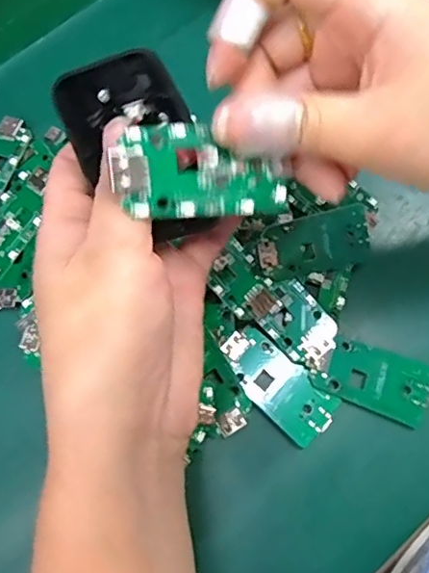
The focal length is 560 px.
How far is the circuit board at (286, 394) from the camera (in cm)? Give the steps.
Edge pixels: (224, 337), (327, 430)
True span ≈ 7.0 cm
Apparent span = √((327 − 224)² + (430 − 337)²) = 139 px
Distance = focal length × true span / apparent span = 560 × 7.0 / 139 = 28.2 cm
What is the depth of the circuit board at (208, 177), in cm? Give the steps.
Edge pixels: (109, 176), (282, 169)
True span ≈ 5.8 cm
Apparent span = √((282 − 109)² + (176 − 169)²) = 173 px
Distance = focal length × true span / apparent span = 560 × 5.8 / 173 = 18.8 cm
